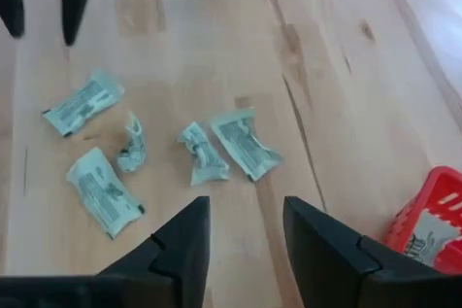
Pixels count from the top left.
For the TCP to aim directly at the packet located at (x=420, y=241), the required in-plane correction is 11.0 cm right and 6.0 cm down.
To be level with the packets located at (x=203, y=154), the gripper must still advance 11.4 cm.
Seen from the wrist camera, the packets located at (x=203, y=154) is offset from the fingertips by 2.5 cm left.
